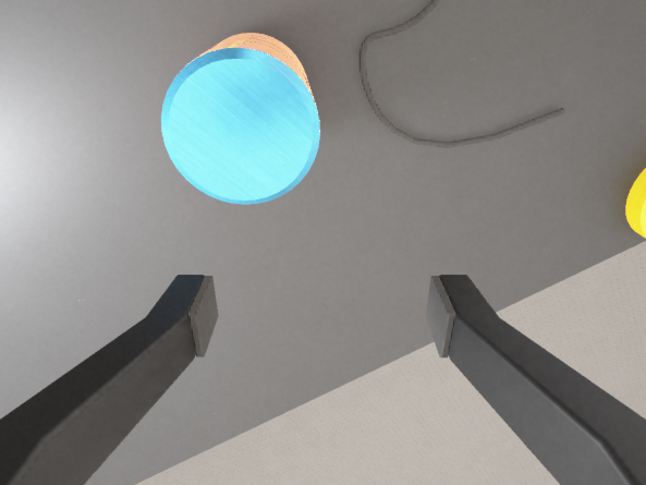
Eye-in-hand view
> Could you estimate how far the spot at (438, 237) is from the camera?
0.361 meters.
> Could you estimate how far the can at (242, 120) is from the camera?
0.190 meters.
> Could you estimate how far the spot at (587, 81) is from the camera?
0.305 meters.
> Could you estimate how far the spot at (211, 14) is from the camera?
0.263 meters.
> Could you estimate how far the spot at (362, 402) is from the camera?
1.451 meters.
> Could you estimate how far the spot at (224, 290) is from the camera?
0.369 meters.
